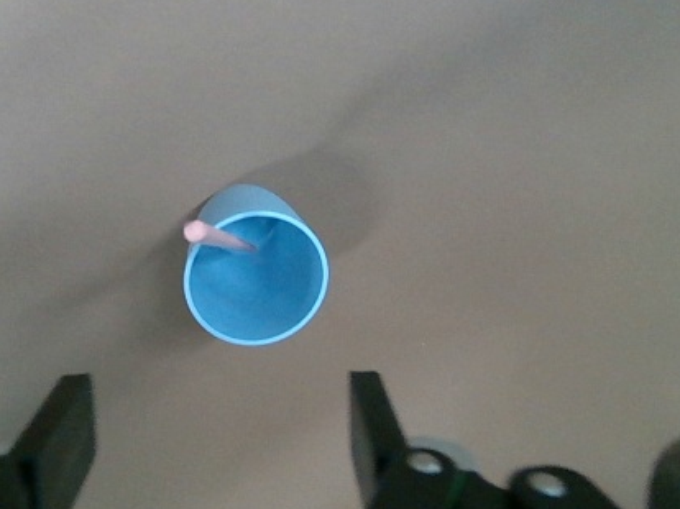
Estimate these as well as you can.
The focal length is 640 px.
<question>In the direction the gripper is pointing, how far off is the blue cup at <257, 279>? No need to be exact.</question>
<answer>Something like 247 mm.</answer>
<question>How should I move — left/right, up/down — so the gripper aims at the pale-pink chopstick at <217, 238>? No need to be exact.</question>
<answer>11 mm to the left and 1 mm up, roughly.</answer>
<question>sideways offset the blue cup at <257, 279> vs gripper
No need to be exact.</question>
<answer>My estimate is 9 mm to the right.</answer>
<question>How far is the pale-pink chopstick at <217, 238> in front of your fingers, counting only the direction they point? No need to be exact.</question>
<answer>Still 169 mm.</answer>
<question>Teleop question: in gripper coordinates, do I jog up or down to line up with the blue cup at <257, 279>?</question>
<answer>For pointing at the blue cup at <257, 279>, the required vertical shift in the tool frame is down.</answer>
